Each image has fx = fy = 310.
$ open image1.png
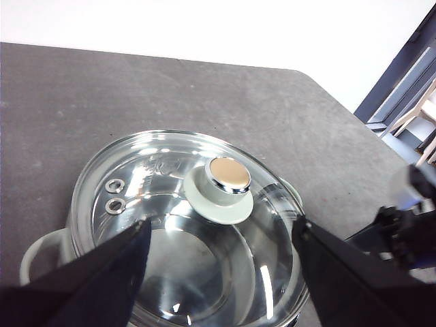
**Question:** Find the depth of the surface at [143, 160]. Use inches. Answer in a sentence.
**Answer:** From where the picture was taken, the surface at [143, 160] is about 12.9 in away.

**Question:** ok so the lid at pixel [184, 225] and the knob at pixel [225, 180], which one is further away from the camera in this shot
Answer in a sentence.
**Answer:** Between the lid at pixel [184, 225] and the knob at pixel [225, 180], the greater distance from the camera belongs to the lid.

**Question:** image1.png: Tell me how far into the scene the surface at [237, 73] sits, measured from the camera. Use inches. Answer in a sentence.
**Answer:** The depth of the surface at [237, 73] is 35.7 in.

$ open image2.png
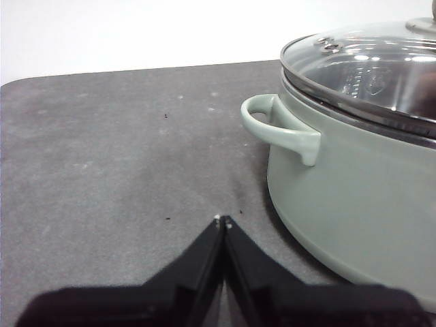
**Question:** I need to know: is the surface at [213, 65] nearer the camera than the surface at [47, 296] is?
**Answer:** no

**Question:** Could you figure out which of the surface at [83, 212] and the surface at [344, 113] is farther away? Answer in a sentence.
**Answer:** Between the surface at [83, 212] and the surface at [344, 113], the more distant from the lens is the surface at [83, 212].

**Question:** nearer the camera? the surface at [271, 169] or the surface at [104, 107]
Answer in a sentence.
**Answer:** Between the surface at [104, 107] and the surface at [271, 169], the nearer to the camera turns out to be the surface at [271, 169].

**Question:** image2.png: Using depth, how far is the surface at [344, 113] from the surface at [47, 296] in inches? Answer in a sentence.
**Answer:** The surface at [344, 113] and the surface at [47, 296] sit about 6.6 in from each other.

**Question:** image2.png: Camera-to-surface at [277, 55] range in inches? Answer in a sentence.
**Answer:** The camera's distance to the surface at [277, 55] comes out to 29.8 in.

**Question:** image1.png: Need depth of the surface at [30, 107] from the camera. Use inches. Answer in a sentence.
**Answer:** Relative to the camera, the surface at [30, 107] sits at a depth of 20.1 in.

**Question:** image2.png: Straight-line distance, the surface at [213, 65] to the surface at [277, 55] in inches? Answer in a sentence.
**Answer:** A straight line from the surface at [213, 65] to the surface at [277, 55] would be 6.4 in long.

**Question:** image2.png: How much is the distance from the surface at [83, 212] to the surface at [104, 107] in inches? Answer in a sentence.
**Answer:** As the crow flies, the surface at [83, 212] to the surface at [104, 107] is 10.7 in.

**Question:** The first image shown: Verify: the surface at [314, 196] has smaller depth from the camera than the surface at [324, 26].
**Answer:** yes

